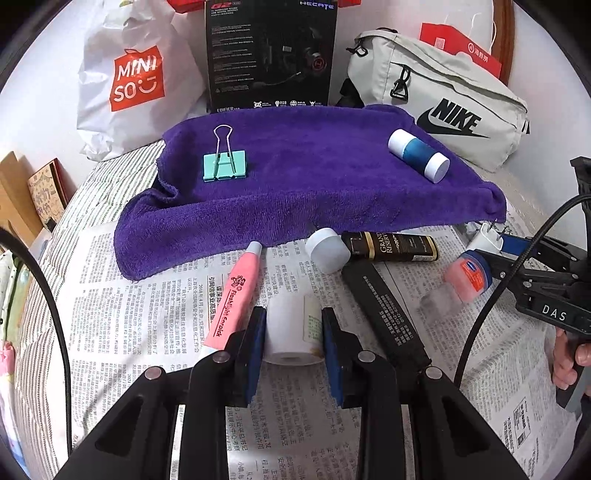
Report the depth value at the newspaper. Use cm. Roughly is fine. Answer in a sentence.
Seen from the camera, the newspaper lies at a depth of 11 centimeters.
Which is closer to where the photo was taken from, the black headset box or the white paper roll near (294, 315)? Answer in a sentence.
In the depth comparison of the black headset box and the white paper roll near (294, 315), the closer one is the white paper roll.
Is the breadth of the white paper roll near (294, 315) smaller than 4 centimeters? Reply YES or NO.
YES
